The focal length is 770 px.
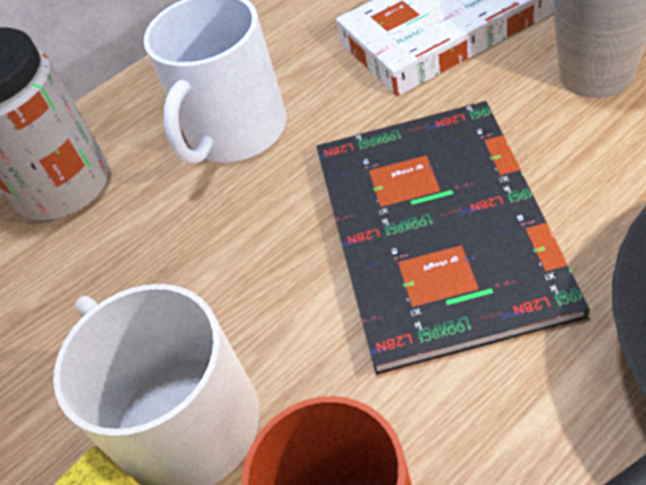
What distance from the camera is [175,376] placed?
0.489 metres

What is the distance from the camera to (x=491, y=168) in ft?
1.761

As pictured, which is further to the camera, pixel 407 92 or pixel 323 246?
pixel 407 92

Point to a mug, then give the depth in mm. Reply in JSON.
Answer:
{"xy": [219, 87], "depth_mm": 549}

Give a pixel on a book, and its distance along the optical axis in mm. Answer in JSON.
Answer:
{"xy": [444, 238], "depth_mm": 507}

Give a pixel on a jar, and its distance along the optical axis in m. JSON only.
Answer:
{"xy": [20, 122], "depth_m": 0.525}

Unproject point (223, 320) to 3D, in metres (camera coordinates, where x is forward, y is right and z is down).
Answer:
(0.514, -0.066, 0.052)

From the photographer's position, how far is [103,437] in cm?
38.5

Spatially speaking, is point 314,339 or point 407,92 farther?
point 407,92

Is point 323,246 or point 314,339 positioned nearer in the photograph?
point 314,339

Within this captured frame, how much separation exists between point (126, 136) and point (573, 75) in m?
0.363

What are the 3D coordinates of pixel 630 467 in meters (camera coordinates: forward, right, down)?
(0.360, 0.147, 0.107)

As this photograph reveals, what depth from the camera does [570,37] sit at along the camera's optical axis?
1.772 ft

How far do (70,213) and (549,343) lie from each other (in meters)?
0.366

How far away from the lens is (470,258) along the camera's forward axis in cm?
49.3

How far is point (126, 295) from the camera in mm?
433

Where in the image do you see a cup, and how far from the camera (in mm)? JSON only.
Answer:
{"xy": [602, 15], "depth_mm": 508}

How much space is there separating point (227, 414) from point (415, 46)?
33.9 centimetres

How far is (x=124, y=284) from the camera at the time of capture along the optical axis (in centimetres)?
54.9

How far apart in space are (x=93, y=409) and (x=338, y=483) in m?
0.145

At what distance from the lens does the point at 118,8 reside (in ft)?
3.436
